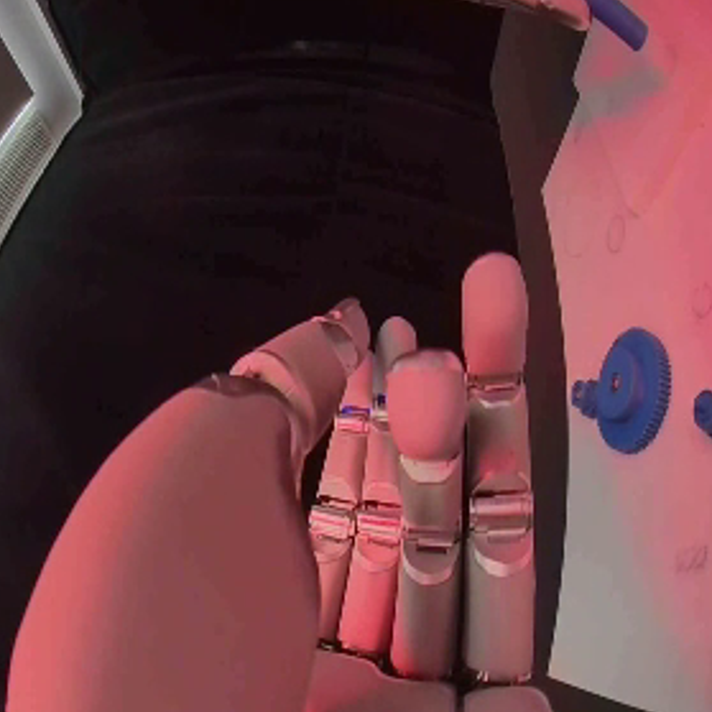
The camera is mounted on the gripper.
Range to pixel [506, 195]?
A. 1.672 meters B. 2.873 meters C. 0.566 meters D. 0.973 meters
D
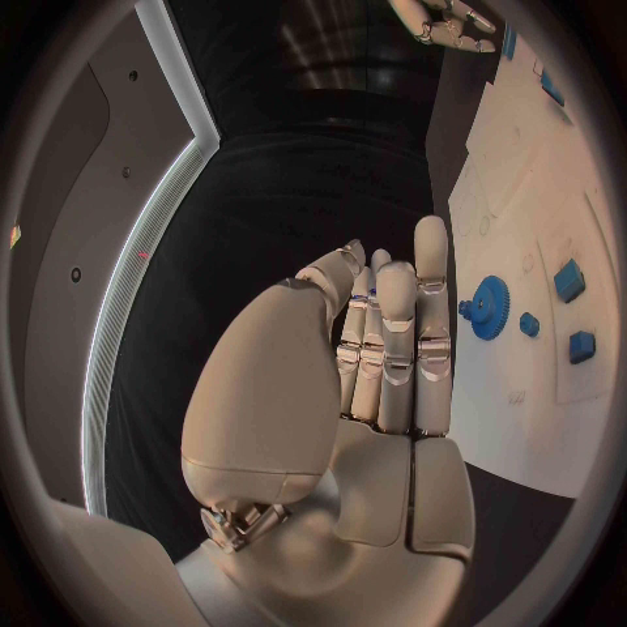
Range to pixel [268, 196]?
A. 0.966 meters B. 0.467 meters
A
